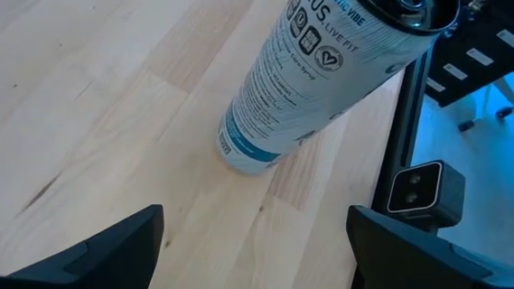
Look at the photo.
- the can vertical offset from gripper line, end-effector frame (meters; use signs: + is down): -0.061
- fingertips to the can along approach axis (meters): 0.021
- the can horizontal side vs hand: right
